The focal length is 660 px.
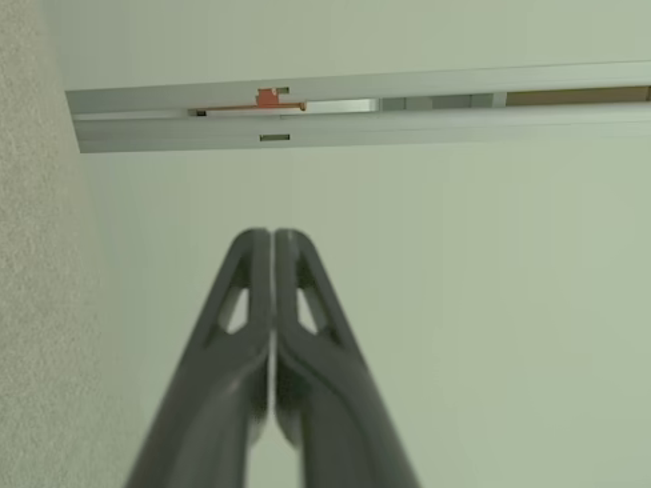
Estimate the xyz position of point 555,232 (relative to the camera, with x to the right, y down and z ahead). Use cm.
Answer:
(28.1, -1.6, 83.5)

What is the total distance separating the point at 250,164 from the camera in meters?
0.77

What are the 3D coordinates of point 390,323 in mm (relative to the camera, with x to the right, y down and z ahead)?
(86, 106, 906)

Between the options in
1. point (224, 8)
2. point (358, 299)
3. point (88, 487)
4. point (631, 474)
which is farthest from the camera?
point (631, 474)

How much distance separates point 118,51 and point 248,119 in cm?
16.5

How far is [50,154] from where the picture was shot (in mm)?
349

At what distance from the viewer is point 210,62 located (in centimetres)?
70.5

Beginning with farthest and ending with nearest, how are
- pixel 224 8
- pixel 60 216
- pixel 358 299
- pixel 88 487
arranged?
pixel 358 299 → pixel 224 8 → pixel 88 487 → pixel 60 216

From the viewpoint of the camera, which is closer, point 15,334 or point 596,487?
point 15,334

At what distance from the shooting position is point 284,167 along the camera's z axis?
771 millimetres

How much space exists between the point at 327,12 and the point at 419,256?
32.9cm

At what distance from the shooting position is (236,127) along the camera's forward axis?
0.75 m

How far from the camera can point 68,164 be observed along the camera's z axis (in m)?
0.38

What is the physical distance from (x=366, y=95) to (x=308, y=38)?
0.305 ft

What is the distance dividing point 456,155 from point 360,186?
11.5 centimetres

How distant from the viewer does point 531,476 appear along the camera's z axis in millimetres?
1093

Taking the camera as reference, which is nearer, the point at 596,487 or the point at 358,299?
the point at 358,299

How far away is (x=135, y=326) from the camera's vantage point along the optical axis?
0.90m

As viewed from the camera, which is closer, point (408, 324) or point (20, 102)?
point (20, 102)

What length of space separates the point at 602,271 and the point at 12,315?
75.9cm

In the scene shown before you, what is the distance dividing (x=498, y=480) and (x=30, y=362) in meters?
0.94

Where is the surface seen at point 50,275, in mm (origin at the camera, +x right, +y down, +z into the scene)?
(-152, 17, 346)

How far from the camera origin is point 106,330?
449 mm
